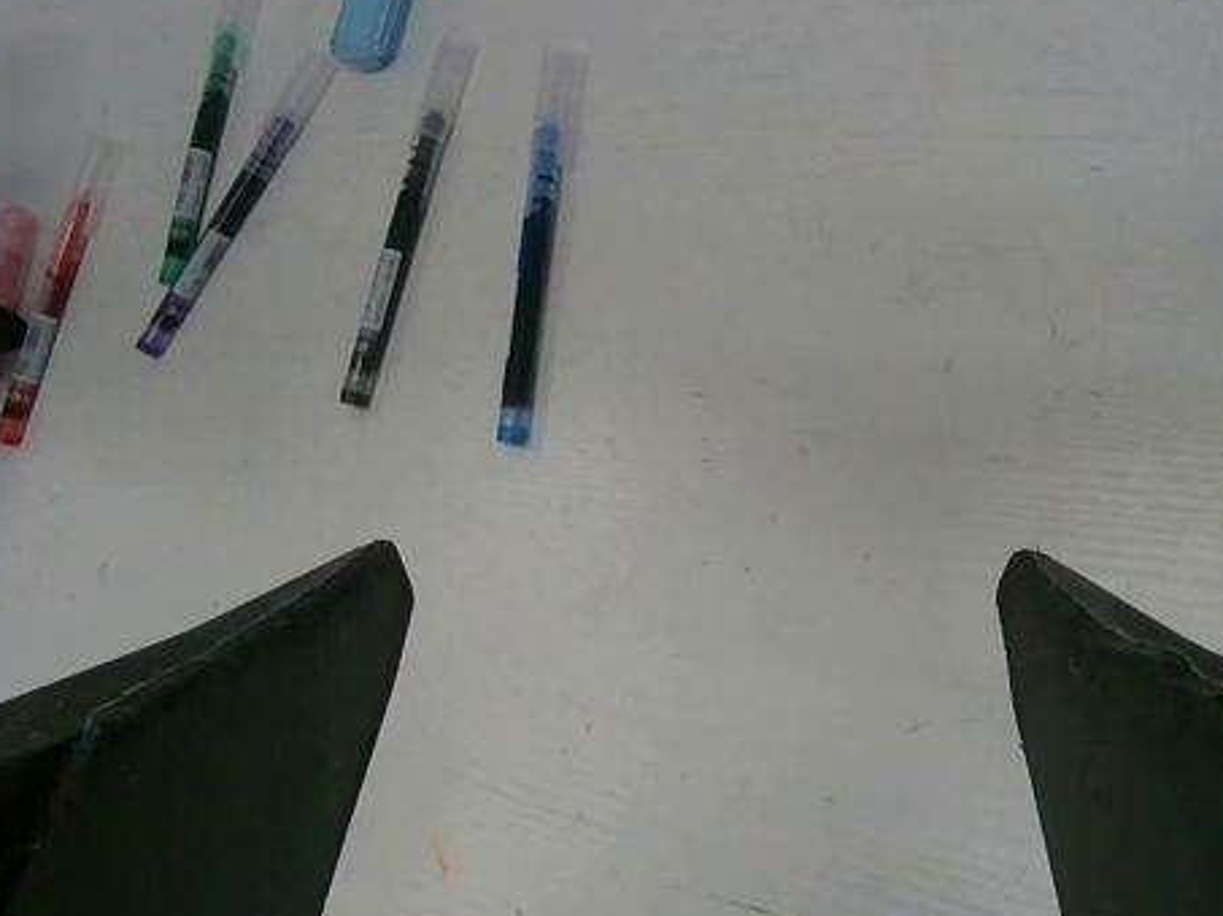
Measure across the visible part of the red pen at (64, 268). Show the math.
True size ≈ 14.3 cm
Edge pixels: (2, 444), (110, 140)
Size in pixels = √((110 − 2)² + (444 − 140)²) = 323 px
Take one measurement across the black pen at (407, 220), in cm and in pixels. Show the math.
True size ≈ 14.3 cm
Edge pixels: (354, 403), (460, 43)
Size in pixels = √((460 − 354)² + (403 − 43)²) = 375 px
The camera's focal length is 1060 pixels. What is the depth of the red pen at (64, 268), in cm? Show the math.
Depth = focal length × true size ÷ size in pixels = 1060 × 14.3 ÷ 323 = 46.9 cm
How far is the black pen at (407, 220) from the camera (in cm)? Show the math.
Depth = focal length × true size ÷ size in pixels = 1060 × 14.3 ÷ 375 = 40.4 cm
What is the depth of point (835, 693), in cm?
29.4
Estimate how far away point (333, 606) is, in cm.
12.4
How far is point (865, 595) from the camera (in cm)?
29.6
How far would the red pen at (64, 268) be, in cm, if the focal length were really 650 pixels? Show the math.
Depth = focal length × true size ÷ size in pixels = 650 × 14.3 ÷ 323 = 28.8 cm
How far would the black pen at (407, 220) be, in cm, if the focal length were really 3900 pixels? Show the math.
Depth = focal length × true size ÷ size in pixels = 3900 × 14.3 ÷ 375 = 148.7 cm
